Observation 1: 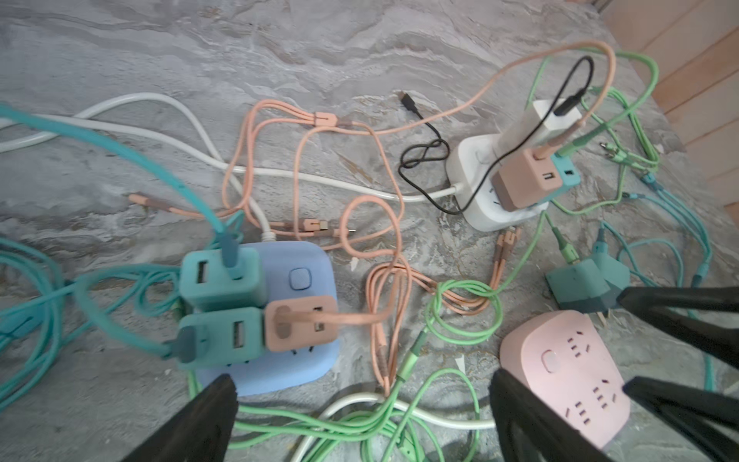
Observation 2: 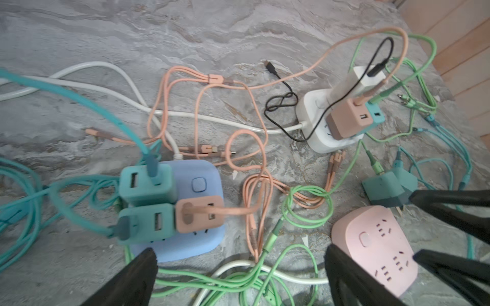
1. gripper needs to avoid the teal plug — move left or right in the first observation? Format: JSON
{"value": "right"}
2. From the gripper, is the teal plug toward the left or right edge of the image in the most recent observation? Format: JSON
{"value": "left"}
